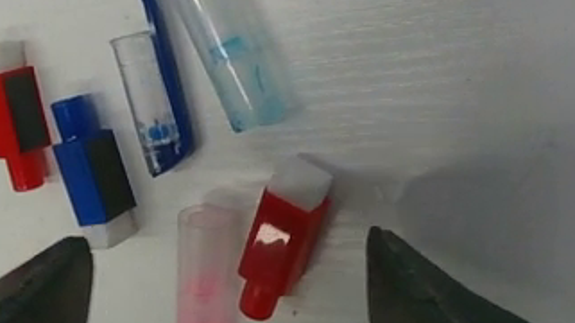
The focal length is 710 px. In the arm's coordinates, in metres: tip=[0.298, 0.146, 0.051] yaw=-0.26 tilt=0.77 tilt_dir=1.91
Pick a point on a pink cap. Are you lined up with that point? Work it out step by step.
Pink cap: at (206, 228)
Going straight down, the gripper lands at: (256, 230)
Error right in the picture ~ -0.016 m
Error up in the picture ~ -0.003 m
Picture right, in the arm's axes = (cos(yaw), sin(yaw)) = (cos(-0.26), sin(-0.26)) = (0.966, -0.257)
Picture up, in the arm's axes = (-sin(yaw), cos(yaw)) = (0.257, 0.966)
Move = error right * picture right + error up * picture up = -0.016 * (0.966, -0.257) + (-0.003) * (0.257, 0.966) = (-0.016, 0.001) m
Goal = tip + move = (0.298, 0.146) + (-0.016, 0.001) = (0.282, 0.147) m
Distance to move = sqrt((-0.016)**2 + 0.001**2) = 0.016 m
Lined up (within 0.02 m)? 0.016 < 0.02, so yes
